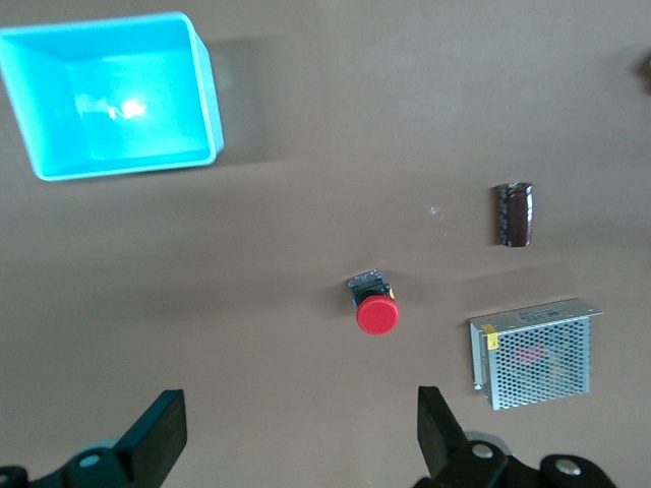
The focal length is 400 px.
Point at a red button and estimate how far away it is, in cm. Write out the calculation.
Pixel: (378, 314)
Edges: (356, 314), (399, 314)
Apparent size = 399 - 356 = 43 px
Actual size ≈ 3.9 cm
Depth = focal length * actual size / apparent size = 400 * 3.9 / 43 = 36.3 cm
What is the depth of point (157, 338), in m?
0.433
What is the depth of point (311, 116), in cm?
37.3
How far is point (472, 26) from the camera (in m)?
0.356
